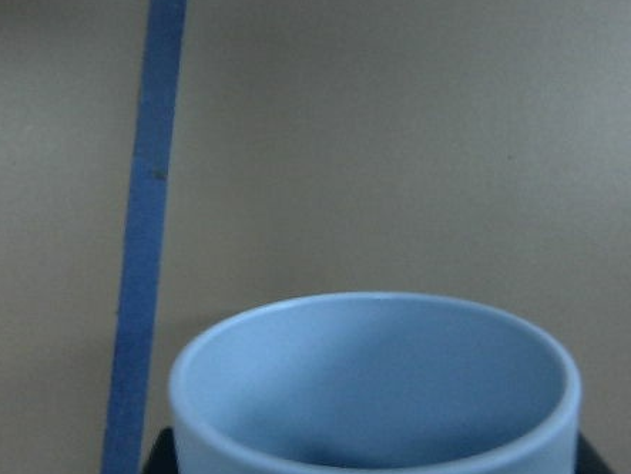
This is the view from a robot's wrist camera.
Pixel (x=621, y=74) vs pixel (x=27, y=319): how much deeper into the scene is the first? about 1.4 in
Is the separation between pixel (x=507, y=461) and the camera under 2 in? (yes/no) no
Is pixel (x=510, y=170) further back in the scene than pixel (x=285, y=319)? (yes/no) yes
What depth would a depth sensor at the camera report for pixel (x=271, y=249)? about 7.6 in
the depth at pixel (x=412, y=346)? about 6.7 in
Using depth, how far is pixel (x=27, y=319) from pixel (x=507, y=461)? about 5.0 in
